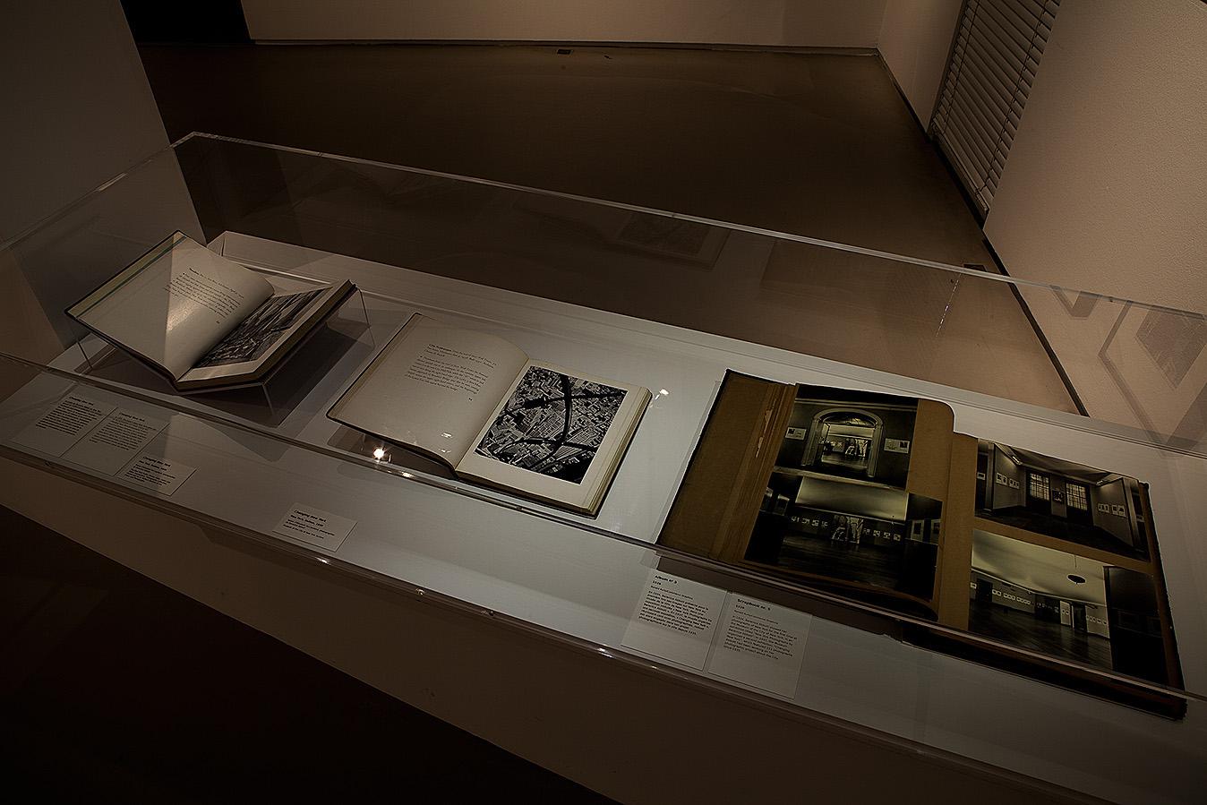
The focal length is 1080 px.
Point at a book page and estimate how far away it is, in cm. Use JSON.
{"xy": [174, 303], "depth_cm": 151.6}
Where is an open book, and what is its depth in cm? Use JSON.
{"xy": [937, 531], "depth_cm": 118.1}
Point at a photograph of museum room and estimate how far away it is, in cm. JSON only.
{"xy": [1065, 607], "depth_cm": 111.1}
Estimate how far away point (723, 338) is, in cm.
153.3
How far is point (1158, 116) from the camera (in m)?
1.850
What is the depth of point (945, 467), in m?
1.254
